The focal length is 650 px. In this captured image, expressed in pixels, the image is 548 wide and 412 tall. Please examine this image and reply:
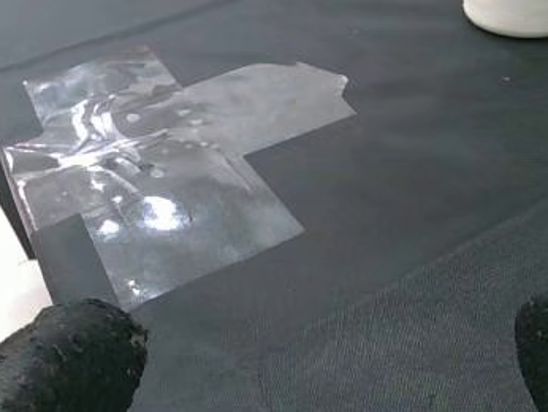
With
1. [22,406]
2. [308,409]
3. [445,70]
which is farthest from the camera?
[445,70]

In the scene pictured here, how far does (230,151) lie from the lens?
0.804ft

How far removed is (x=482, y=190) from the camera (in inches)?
8.26

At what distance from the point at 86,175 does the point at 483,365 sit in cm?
15.8

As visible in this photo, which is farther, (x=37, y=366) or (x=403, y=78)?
(x=403, y=78)

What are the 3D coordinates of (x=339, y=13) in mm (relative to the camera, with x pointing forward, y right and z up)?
(323, 32, 93)

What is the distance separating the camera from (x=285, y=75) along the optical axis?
283 millimetres

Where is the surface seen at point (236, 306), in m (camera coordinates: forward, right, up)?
(0.184, -0.011, -0.029)

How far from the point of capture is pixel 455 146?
9.02 inches

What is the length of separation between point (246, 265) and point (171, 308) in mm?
26

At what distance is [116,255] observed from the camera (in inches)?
8.17

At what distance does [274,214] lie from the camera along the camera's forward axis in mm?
214

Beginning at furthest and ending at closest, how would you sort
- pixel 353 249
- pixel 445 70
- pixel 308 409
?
1. pixel 445 70
2. pixel 353 249
3. pixel 308 409

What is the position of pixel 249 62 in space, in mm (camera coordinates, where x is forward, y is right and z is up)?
(295, -11, 63)

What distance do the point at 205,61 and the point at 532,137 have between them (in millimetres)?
149

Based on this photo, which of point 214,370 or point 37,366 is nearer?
point 37,366

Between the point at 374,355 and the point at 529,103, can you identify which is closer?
the point at 374,355

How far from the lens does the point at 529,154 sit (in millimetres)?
221

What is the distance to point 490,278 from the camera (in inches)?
7.13

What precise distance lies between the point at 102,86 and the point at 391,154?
13.9 centimetres

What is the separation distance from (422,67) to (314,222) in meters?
0.102

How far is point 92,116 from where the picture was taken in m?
0.275

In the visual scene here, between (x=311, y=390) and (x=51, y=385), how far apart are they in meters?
0.097
